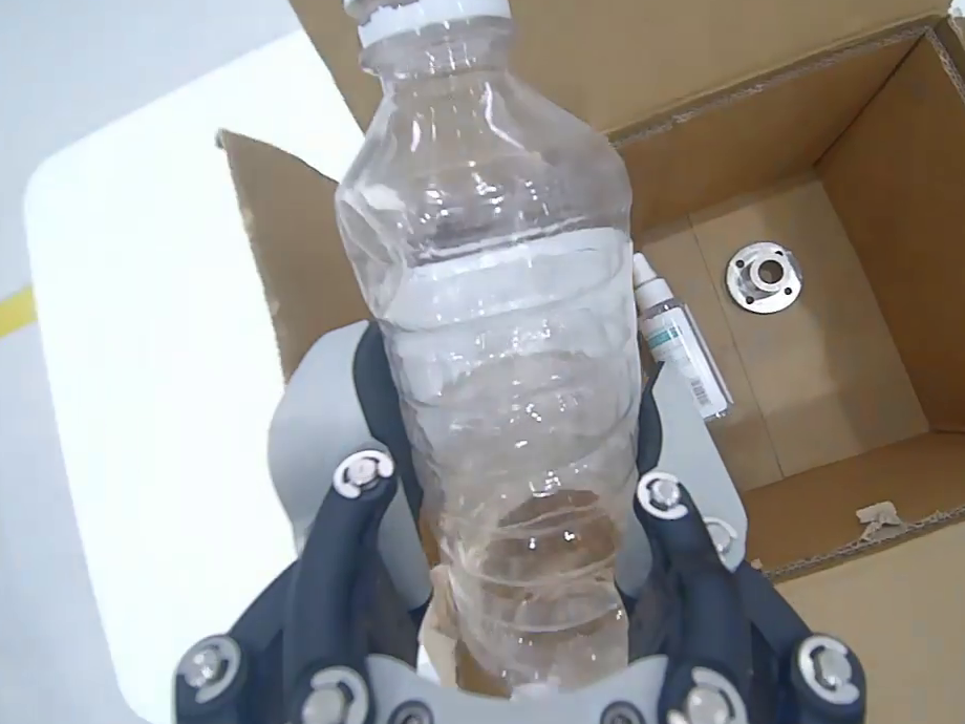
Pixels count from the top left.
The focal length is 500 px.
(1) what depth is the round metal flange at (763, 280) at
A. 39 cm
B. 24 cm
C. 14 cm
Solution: A
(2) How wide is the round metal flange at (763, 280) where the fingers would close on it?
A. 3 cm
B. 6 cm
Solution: B
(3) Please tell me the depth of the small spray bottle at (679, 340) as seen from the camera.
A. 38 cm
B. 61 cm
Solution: A
